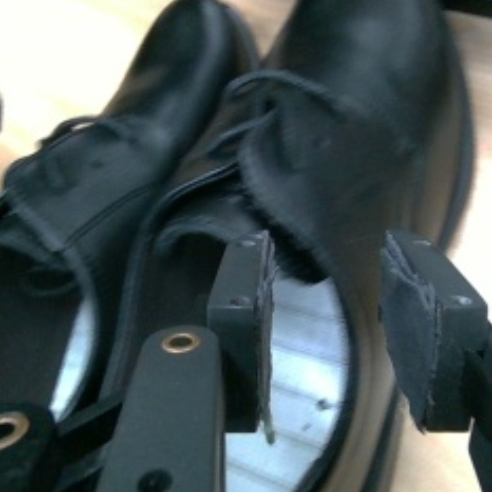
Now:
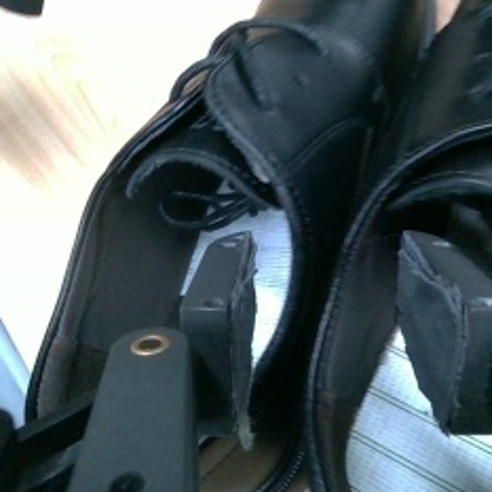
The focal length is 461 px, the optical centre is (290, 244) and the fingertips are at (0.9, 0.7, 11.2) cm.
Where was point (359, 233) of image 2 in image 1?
[136, 278]
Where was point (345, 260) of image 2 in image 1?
[127, 301]
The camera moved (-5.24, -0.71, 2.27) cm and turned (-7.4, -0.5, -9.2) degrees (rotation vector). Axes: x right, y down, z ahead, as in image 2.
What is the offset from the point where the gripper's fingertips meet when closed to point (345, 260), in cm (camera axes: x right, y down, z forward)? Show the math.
Same point in image 1: (127, 301)
Lens distortion: small
With the camera's turn undone = (127, 301) rotated by (7.4, 0.5, 9.2) degrees = (130, 215)
Shift in x = 130 - 345 = -215 px
Pixels from centre = 130 - 290 = -160 px
Depth = (focal length × move right - pixels from centre × move ahead) / shift = (461 × (-5.24) - (-160) × 2.27) / (-215) = (-2415.64 - (-363.2)) / (-215) = -2052.44 / (-215) = 9.5 cm
Right of the camera = (x - centre x) × depth / focal length = (345 - 290) × 9.5 / 461 = 1.1 cm
Down from the camera = (y - centre y) × depth / focal length = (260 - 244) × 9.5 / 461 = 0.3 cm
Offset = (right, down, depth) - fingertips = (1.1, 0.3, 9.5) - (0.9, 0.7, 11.2) = (0.2, -0.4, -1.7) cm
If I closed now, would that point be between the fingertips? yes
